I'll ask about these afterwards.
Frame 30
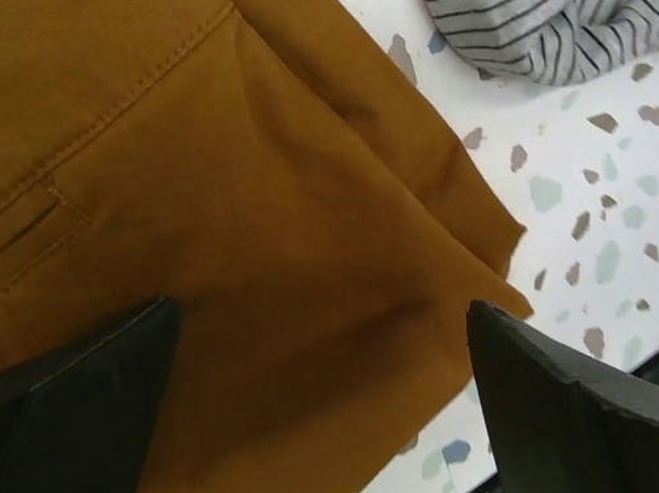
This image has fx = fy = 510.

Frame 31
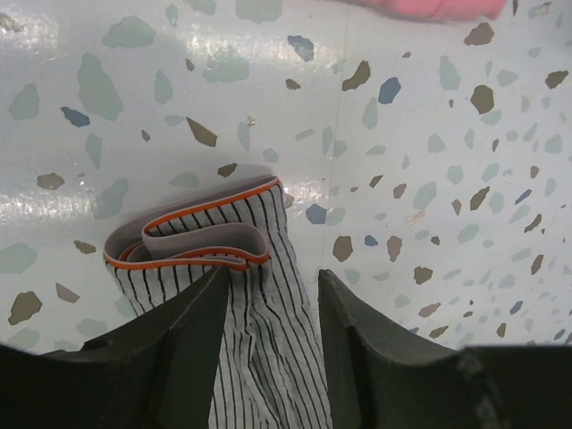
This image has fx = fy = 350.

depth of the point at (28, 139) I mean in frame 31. ~14.7 cm
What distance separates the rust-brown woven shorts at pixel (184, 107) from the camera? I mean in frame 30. ~13.3 cm
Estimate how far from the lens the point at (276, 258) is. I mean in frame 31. ~19.2 cm
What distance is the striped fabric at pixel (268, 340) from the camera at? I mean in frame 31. ~20.7 cm
